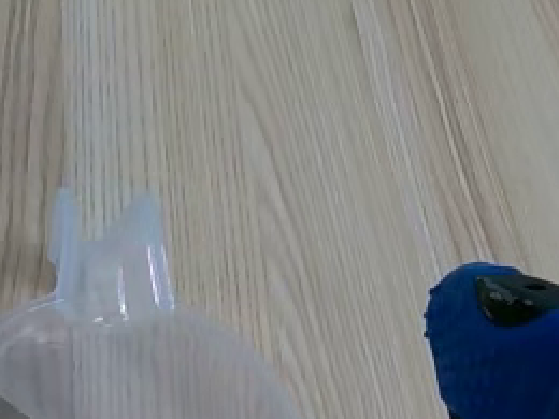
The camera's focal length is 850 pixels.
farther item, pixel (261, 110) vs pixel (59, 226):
Pixel (261, 110).
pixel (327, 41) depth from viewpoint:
39.8 centimetres.
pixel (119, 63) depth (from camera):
34.9 centimetres.
